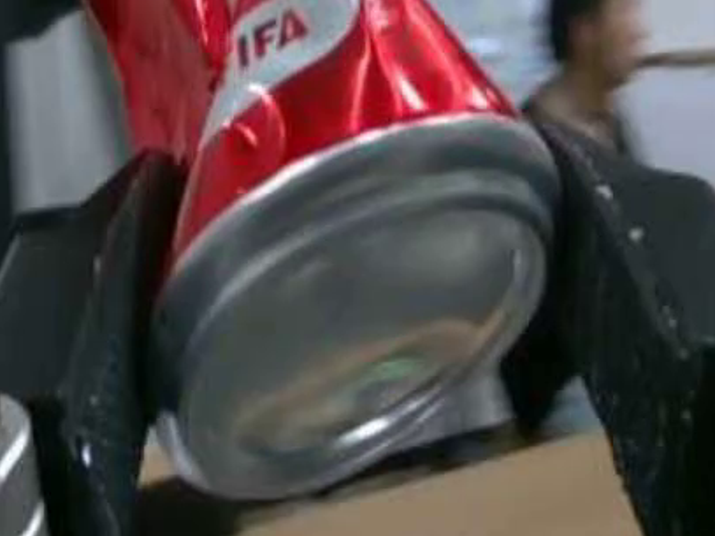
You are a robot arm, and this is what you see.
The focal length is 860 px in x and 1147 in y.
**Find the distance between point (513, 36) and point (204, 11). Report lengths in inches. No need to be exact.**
118 in

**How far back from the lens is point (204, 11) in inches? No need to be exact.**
4 in

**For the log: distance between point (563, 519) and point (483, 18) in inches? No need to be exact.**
92 in

